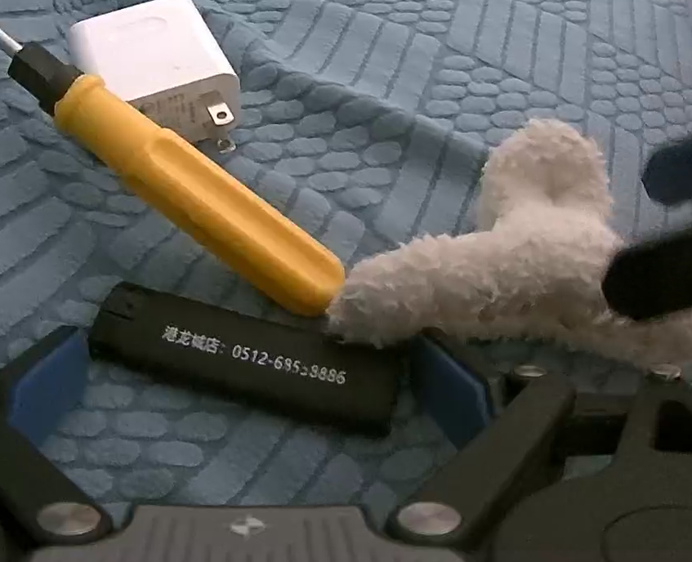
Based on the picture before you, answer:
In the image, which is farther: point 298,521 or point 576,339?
point 576,339

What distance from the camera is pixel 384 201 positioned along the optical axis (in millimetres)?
192

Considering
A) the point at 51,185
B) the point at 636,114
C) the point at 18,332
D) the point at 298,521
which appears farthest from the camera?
the point at 636,114

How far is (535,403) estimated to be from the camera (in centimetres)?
9.5

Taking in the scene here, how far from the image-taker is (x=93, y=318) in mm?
155

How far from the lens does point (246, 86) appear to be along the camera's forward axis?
211 millimetres

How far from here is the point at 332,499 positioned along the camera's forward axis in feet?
0.47

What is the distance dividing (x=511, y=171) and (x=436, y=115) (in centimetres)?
6.7

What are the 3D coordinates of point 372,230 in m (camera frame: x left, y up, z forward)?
(-0.008, 0.015, 0.186)

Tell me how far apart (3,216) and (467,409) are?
0.411 feet

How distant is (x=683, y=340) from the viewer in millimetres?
144

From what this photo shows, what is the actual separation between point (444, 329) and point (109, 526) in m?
0.10

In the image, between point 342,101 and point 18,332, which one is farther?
point 342,101

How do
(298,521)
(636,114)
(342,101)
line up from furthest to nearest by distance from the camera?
(636,114), (342,101), (298,521)

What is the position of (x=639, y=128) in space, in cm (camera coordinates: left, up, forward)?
(-12.5, 5.8, 23.0)

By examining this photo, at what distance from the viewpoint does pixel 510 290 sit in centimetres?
14.2

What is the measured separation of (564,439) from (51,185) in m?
0.15

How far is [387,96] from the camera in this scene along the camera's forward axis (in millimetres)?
221

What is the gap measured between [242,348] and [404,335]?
0.04 meters

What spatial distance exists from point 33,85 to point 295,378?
103 millimetres

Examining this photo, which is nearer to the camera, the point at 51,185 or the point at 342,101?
the point at 51,185

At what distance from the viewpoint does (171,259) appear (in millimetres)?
173

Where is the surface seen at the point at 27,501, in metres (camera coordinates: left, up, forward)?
(0.036, -0.028, 0.062)
